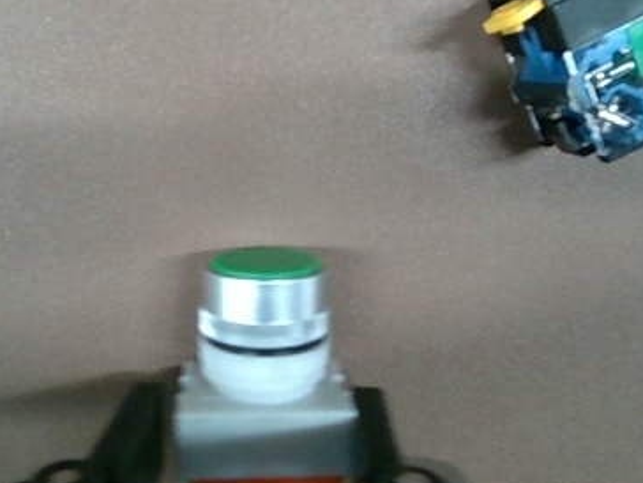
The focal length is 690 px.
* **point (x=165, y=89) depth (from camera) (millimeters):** 150
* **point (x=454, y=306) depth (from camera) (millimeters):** 169
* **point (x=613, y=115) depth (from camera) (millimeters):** 137
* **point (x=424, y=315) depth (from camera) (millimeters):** 168
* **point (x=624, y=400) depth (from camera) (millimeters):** 180
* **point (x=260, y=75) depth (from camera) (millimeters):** 153
